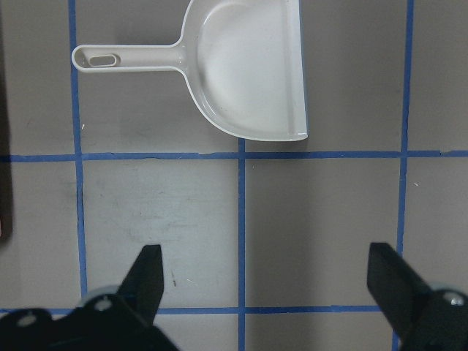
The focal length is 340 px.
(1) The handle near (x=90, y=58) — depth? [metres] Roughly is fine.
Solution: 0.42 m
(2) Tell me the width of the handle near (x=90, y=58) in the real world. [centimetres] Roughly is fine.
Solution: 3 cm
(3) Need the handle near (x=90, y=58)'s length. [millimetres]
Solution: 137 mm
